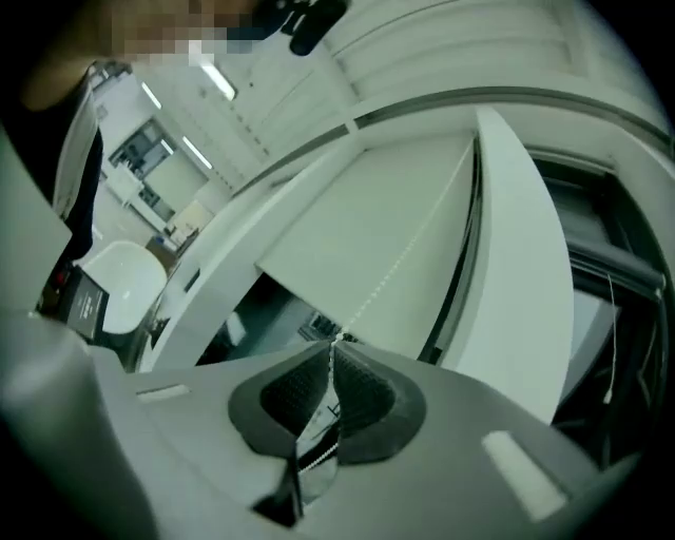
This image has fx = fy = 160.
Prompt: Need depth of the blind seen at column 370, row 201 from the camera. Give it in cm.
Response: About 52.6 centimetres

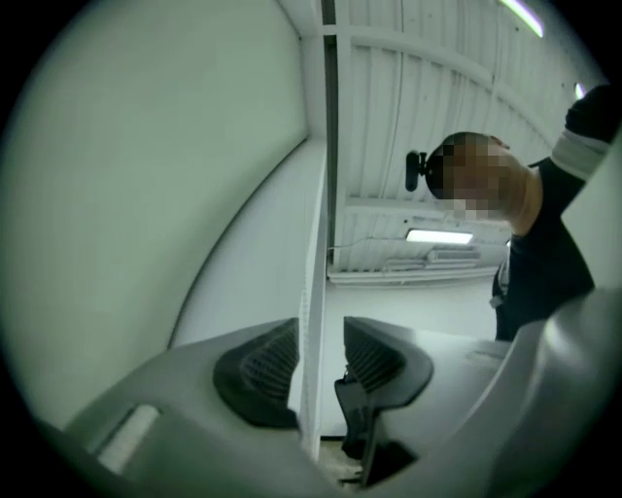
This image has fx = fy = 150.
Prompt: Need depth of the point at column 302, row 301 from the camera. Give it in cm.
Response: About 18.2 centimetres

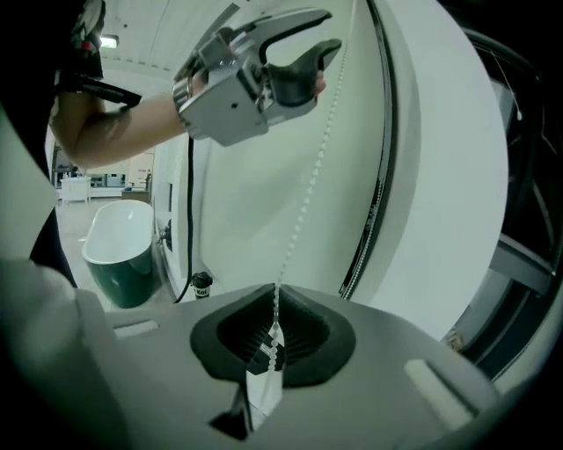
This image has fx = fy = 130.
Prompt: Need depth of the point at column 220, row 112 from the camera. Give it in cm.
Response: About 8.8 centimetres

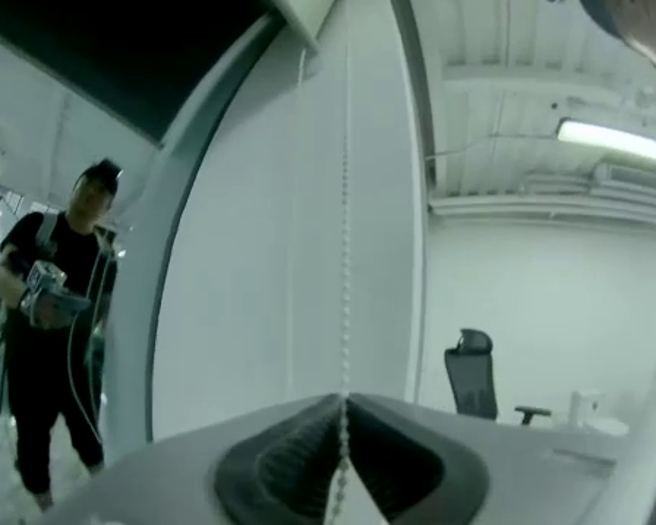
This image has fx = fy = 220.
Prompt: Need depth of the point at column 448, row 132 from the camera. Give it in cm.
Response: About 156.4 centimetres

